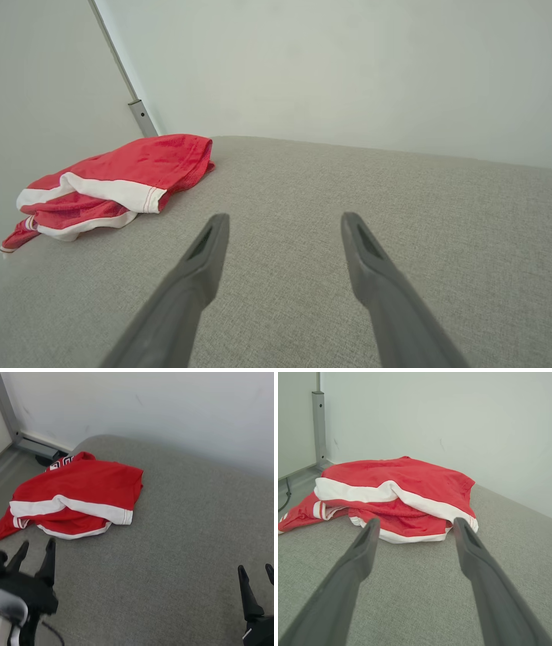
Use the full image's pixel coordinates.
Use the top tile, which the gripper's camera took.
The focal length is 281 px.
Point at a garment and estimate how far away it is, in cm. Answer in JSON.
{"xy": [110, 187], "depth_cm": 33.0}
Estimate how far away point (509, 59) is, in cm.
36.7
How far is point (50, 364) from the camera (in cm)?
20.9
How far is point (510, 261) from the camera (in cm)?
19.0
